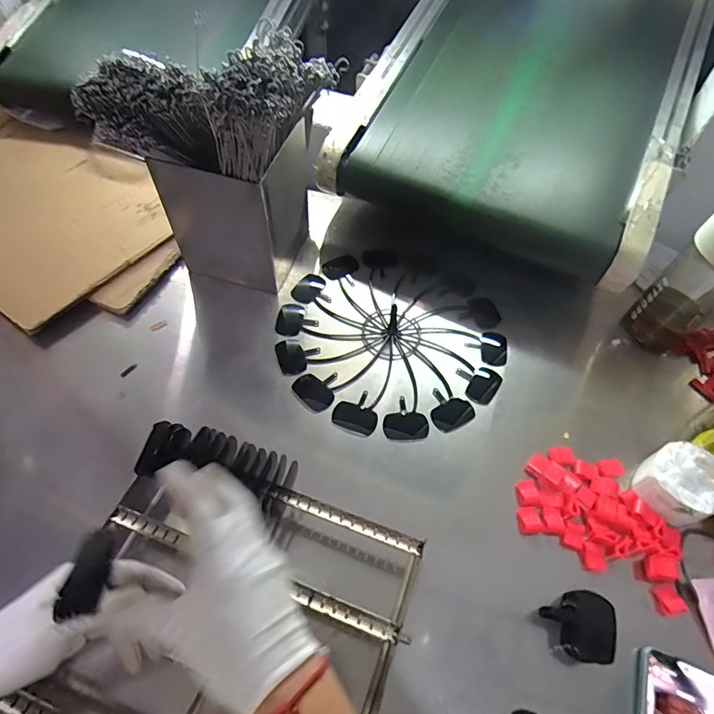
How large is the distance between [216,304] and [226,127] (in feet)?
1.02

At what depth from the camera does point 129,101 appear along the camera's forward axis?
466 mm

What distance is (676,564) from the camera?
497 millimetres

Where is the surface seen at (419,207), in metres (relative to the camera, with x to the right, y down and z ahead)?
(0.095, -0.228, 0.699)

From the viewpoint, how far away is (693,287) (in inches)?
28.44

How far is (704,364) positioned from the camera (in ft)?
2.16

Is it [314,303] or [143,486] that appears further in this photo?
[314,303]

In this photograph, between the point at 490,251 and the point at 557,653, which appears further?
the point at 490,251

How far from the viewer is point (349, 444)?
59.0 centimetres

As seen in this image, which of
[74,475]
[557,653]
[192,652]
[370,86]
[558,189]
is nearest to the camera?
[192,652]

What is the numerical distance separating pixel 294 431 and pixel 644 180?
60.4 centimetres

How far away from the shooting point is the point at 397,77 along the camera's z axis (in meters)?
0.76

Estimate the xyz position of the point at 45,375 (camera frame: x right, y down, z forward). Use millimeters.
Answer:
(-415, 25, 610)

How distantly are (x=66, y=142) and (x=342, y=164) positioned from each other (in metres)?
0.53

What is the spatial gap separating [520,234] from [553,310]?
0.16 meters

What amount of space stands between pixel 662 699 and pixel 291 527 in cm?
40.7

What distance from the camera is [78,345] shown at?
63.7 centimetres

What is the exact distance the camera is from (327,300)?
0.73 m

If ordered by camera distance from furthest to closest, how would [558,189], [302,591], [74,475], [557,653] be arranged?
[558,189], [74,475], [557,653], [302,591]

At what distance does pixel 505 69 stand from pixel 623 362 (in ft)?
1.71

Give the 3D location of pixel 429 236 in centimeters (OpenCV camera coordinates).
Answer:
(11.3, -18.8, 71.7)

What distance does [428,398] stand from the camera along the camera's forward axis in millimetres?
615

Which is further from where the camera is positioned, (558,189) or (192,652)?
(558,189)
